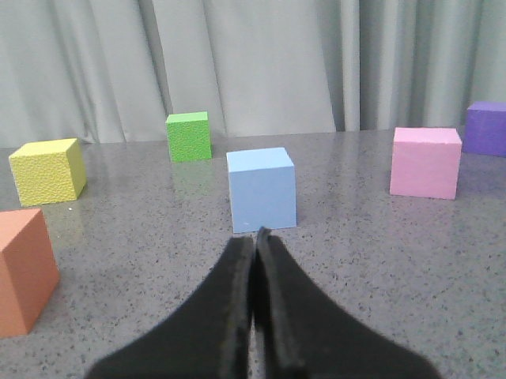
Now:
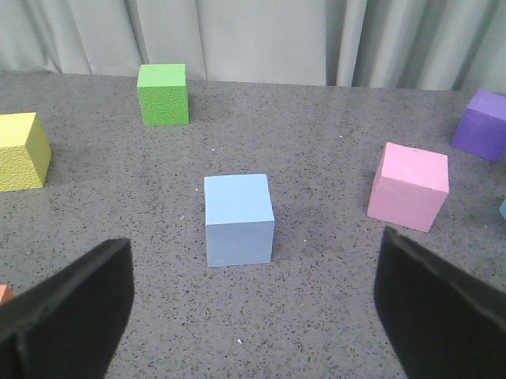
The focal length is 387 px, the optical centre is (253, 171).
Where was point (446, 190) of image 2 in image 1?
[458, 142]
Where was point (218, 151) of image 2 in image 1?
hidden
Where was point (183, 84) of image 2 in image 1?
[205, 119]
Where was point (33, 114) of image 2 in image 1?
[74, 139]
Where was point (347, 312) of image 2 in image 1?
[382, 251]
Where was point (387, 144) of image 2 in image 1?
[396, 128]
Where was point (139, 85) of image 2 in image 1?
[167, 123]
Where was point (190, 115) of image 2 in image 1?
[213, 154]
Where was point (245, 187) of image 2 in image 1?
[265, 154]
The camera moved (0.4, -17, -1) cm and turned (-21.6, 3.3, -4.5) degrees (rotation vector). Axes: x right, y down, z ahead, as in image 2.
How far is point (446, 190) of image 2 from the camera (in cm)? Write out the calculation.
In image 1: (458, 142)
Lens distortion: small
Corrected for the turn = (458, 142) rotated by (21.6, -3.3, 4.5) degrees = (456, 4)
Shift in y = 4 - 190 = -186 px
Pixels from centre = 4 - 171 = -167 px
Depth = (focal length × move down - pixels from centre × move ahead) / shift = (387 × (-17) - (-167) × (-1)) / (-186) = (-6579 - 167) / (-186) = -6746 / (-186) = 36.3 cm
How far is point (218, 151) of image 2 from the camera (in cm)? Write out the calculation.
In image 1: hidden, so can't triangulate
Depth by eye ≈ 49.3 cm
